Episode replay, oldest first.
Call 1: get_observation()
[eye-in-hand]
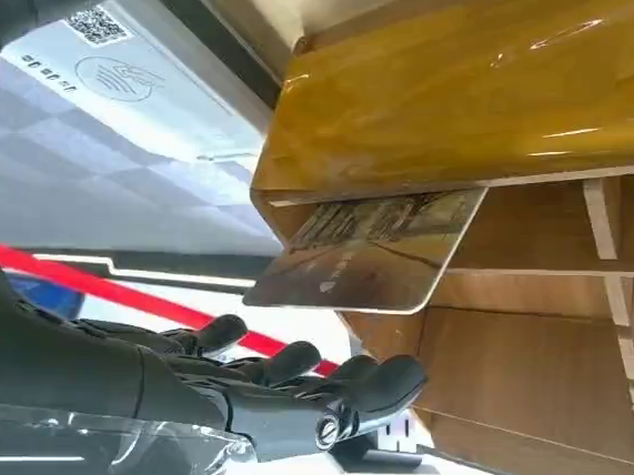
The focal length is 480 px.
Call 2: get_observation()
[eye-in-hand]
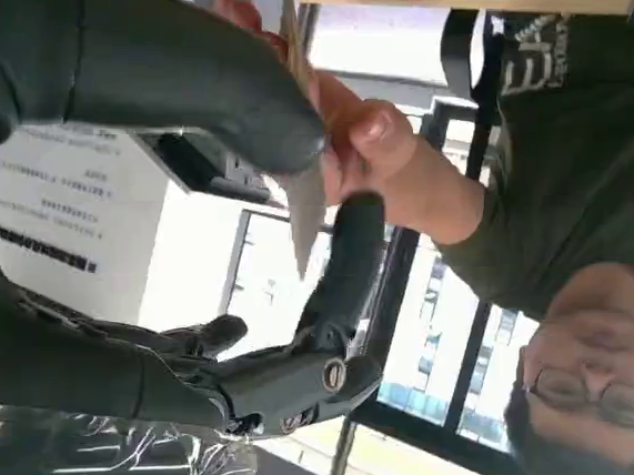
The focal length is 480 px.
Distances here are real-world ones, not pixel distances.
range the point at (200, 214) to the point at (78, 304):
1007 mm.
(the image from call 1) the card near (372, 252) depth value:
113 mm.
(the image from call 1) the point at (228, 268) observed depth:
3921 mm.
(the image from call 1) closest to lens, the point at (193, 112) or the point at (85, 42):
The point at (85, 42).
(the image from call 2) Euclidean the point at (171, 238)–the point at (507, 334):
2329 mm.
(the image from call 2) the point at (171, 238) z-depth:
3121 mm.
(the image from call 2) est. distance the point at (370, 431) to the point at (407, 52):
2531 mm.
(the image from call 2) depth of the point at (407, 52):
2763 mm.
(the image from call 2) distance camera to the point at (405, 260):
3307 mm.
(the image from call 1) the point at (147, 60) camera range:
166 mm.
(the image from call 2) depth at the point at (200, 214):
3367 mm.
